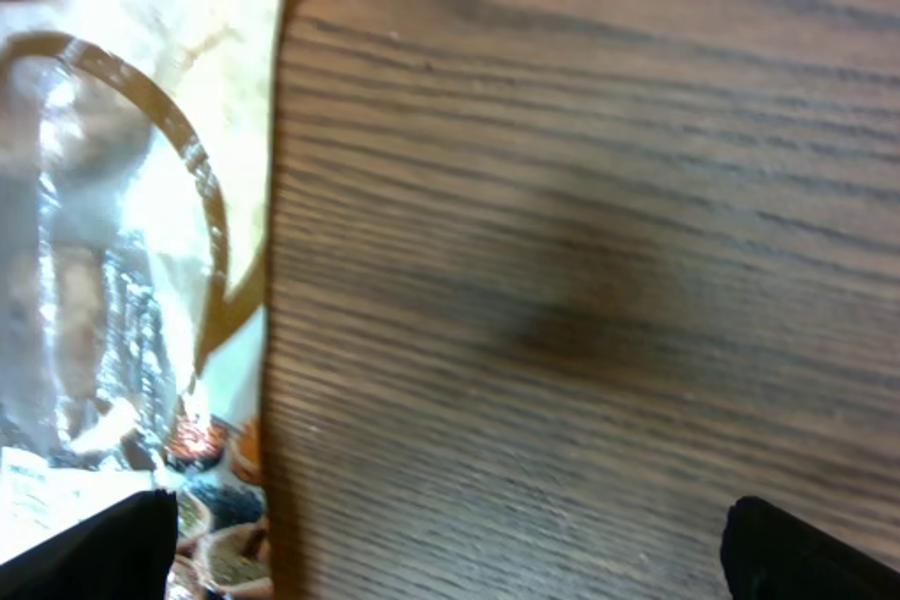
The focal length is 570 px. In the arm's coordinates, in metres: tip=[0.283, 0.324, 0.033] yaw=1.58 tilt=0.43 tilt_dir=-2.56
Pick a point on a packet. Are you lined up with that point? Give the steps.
Packet: at (83, 104)
Spot straight below the gripper: (494, 451)
Gap right in the image: about -0.090 m
Gap up in the image: about 0.079 m
Image right, in the arm's axes = (cos(yaw), sin(yaw)) = (cos(1.58), sin(1.58)) = (-0.009, 1.000)
Image up, in the arm's axes = (-sin(yaw), cos(yaw)) = (-1.000, -0.009)
Move = gap right * image right + gap up * image up = -0.090 * (-0.009, 1.000) + 0.079 * (-1.000, -0.009) = (-0.078, -0.091) m
Goal = tip + move = (0.283, 0.324) + (-0.078, -0.091) = (0.205, 0.233) m
Distance to move = sqrt((-0.078)^2 + (-0.091)^2) = 0.120 m
Lined up (within 0.02 m)? 0.120 >= 0.02, so no
